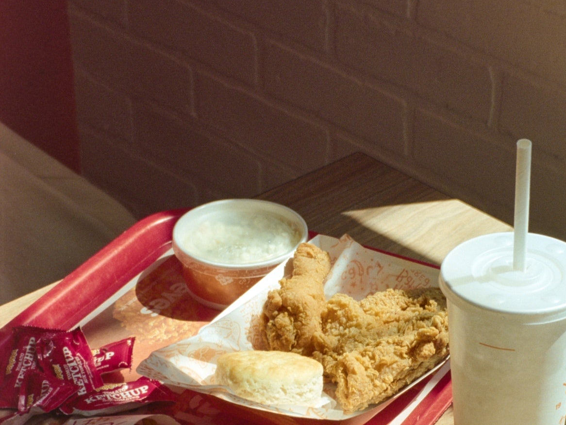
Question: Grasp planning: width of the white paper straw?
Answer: Just about 0.8cm.

